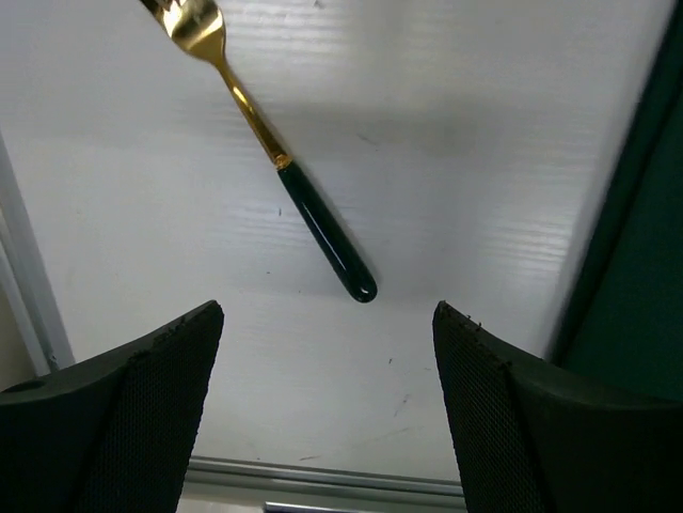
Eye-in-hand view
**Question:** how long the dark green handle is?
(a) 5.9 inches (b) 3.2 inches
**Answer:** b

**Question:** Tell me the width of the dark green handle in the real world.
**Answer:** 0.5 inches

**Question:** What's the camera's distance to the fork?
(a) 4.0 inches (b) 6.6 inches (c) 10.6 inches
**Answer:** b

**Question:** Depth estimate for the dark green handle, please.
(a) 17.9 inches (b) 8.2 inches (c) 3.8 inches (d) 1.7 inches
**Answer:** b

